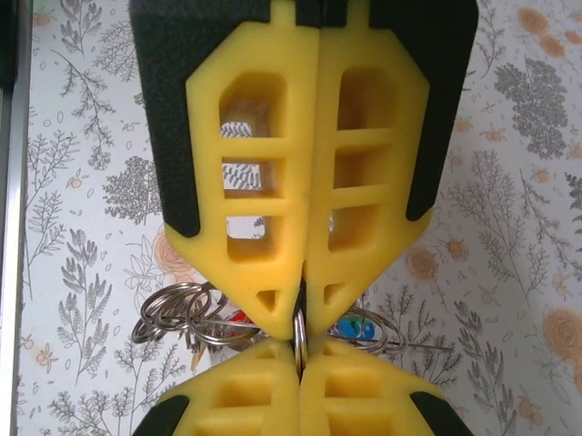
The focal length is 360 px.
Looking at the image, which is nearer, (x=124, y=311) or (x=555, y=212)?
(x=124, y=311)

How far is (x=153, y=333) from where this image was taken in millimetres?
253

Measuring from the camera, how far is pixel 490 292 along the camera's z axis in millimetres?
310

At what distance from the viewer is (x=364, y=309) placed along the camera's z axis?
28.4 centimetres

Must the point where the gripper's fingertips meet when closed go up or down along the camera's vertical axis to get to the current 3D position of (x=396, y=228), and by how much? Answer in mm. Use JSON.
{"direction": "up", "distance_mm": 33}

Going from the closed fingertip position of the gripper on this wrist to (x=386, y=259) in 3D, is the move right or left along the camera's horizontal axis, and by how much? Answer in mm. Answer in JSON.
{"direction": "right", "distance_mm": 18}

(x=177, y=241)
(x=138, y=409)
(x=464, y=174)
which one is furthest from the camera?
(x=464, y=174)

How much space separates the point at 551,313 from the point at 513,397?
8.4cm

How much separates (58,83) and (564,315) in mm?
494

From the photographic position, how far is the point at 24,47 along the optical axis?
0.315 metres

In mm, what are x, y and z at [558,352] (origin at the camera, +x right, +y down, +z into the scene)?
(228, 117, 302)

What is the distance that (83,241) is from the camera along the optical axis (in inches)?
10.71

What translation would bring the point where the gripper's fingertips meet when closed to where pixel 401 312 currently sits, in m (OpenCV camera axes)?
(0.088, 0.043, 0.199)

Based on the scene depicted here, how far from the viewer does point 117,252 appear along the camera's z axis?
0.273 meters

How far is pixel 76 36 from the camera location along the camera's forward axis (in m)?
0.326

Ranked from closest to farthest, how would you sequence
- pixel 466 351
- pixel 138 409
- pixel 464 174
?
pixel 138 409
pixel 466 351
pixel 464 174

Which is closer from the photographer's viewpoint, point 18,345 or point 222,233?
point 222,233

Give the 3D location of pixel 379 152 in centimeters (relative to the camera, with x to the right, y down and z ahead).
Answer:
(1.6, -1.2, 6.6)

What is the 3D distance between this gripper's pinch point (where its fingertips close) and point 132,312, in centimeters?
21.1

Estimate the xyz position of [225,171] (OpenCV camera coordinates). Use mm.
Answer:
(-58, -40, 307)

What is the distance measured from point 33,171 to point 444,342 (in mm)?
362

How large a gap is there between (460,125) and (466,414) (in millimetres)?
266

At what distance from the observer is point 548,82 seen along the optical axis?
15.76 inches

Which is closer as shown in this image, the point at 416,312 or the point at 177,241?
the point at 177,241

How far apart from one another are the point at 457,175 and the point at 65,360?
0.362 metres

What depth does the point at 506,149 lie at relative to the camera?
0.361m

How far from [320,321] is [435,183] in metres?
0.037
